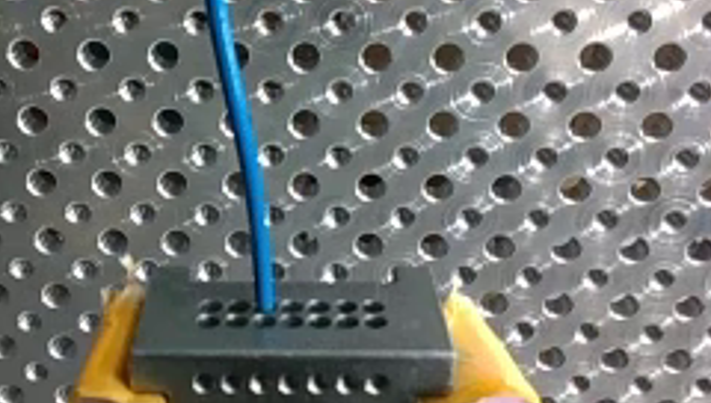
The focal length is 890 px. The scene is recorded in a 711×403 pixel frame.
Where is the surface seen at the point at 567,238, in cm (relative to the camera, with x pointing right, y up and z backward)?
(6.4, -1.1, -27.9)

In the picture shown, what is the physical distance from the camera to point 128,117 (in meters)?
0.256

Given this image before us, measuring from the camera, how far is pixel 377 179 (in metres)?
0.275

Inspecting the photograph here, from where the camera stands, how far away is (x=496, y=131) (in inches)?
10.36

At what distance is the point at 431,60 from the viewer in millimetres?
253

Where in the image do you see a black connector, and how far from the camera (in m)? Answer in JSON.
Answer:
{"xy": [291, 336], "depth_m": 0.113}

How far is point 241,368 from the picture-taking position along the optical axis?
0.363ft

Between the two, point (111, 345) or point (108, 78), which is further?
point (108, 78)

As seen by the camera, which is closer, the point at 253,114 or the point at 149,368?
the point at 149,368

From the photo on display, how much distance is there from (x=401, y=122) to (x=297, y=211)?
42mm

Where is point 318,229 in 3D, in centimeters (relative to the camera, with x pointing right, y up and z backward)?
(-1.1, -0.9, -27.4)

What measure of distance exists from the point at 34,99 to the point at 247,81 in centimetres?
6.3

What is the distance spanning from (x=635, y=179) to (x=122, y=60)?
153mm

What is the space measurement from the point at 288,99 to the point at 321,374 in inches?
6.02

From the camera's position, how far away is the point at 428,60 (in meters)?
0.253

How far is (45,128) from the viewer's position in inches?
10.12

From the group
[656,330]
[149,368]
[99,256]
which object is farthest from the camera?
[656,330]

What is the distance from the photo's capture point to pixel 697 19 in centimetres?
25.1
